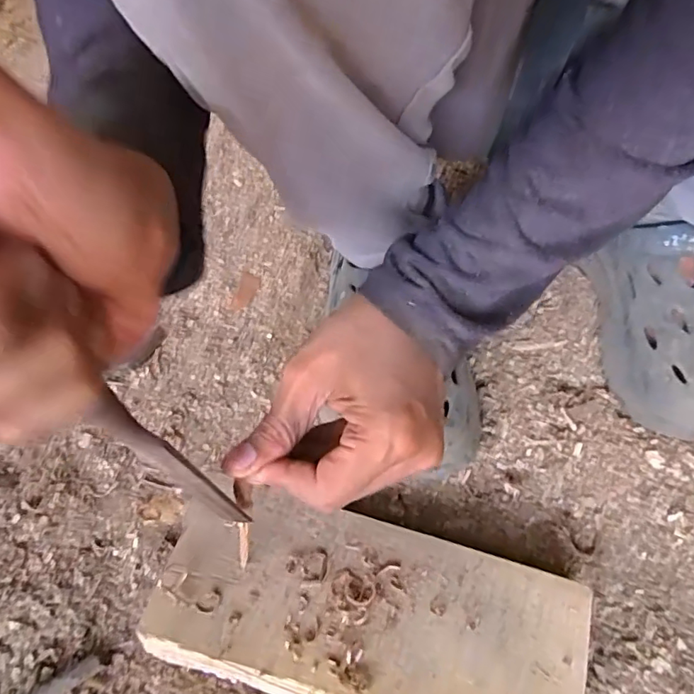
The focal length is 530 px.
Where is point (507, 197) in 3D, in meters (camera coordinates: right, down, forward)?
(0.076, -0.070, 0.256)

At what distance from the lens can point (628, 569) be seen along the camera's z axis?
357 mm

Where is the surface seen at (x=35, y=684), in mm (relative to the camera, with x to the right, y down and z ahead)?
(-197, 214, 327)

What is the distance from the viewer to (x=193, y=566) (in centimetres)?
34.1

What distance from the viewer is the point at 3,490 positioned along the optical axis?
40.3cm

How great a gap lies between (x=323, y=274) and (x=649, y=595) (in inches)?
14.66

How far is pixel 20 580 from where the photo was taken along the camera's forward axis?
36.9cm

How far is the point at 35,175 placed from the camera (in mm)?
124

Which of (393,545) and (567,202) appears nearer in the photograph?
(567,202)

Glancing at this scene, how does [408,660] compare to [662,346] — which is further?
[662,346]

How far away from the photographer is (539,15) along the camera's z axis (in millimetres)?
271

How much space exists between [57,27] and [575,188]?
25.1 cm

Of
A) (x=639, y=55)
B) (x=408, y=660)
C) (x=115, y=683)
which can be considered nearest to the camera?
(x=639, y=55)

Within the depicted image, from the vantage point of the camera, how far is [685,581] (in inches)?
13.82

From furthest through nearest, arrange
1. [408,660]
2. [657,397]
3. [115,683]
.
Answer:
[657,397] → [115,683] → [408,660]

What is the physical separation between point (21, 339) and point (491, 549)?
1.097ft

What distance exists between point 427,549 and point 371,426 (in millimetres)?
147

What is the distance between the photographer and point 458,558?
1.093 ft

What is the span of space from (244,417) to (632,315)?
12.52 inches

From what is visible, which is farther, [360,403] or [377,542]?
[377,542]

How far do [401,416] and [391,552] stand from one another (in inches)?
5.69

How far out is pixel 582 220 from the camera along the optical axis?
257 millimetres

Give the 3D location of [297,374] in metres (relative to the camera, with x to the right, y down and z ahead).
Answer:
(-0.024, 0.014, 0.259)
